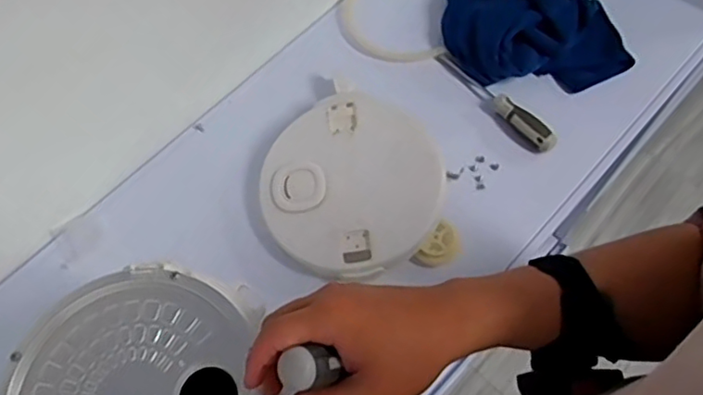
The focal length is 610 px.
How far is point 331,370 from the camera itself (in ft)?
1.280

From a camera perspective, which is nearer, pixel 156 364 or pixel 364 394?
pixel 364 394

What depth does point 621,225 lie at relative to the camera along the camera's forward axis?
1705mm

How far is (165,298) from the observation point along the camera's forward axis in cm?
46.4

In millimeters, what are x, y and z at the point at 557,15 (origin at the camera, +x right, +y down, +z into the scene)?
(244, -217, 723)

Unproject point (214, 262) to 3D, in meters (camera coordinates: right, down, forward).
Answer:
(-0.152, 0.072, 0.681)

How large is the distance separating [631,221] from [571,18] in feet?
3.752

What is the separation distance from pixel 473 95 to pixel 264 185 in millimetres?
285

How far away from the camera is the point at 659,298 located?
1.442 ft

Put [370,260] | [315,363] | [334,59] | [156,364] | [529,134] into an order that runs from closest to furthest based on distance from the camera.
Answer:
[315,363] < [156,364] < [370,260] < [529,134] < [334,59]

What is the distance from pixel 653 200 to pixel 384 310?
1.553 m

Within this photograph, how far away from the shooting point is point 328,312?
383 mm

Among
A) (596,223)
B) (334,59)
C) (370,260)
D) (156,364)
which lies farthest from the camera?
(596,223)

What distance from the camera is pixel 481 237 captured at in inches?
27.33

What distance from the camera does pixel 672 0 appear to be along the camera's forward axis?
30.69 inches

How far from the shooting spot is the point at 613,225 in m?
1.718

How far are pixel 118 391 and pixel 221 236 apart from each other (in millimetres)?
265

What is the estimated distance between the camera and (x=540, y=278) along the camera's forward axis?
427mm

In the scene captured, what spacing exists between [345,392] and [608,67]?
1.878 feet

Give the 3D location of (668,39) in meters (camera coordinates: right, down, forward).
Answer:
(0.438, -0.219, 0.843)

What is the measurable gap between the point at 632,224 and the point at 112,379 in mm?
1576

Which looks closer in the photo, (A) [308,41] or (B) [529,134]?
(B) [529,134]

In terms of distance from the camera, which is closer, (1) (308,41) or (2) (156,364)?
(2) (156,364)
